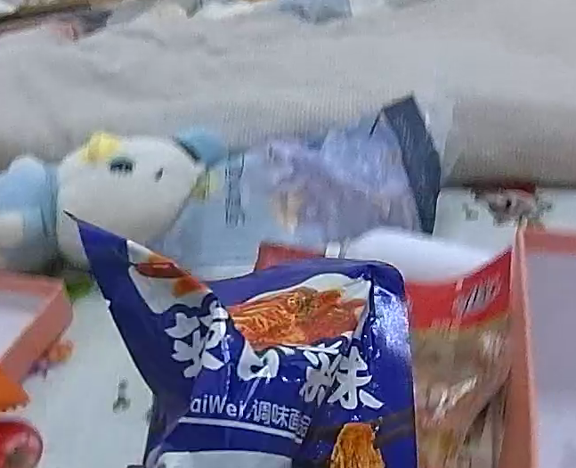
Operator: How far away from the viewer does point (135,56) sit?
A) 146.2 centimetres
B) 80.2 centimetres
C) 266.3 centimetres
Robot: B) 80.2 centimetres
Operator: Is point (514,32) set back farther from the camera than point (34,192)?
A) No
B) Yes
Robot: B) Yes
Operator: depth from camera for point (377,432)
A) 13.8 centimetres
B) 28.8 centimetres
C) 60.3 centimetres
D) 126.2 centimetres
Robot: A) 13.8 centimetres
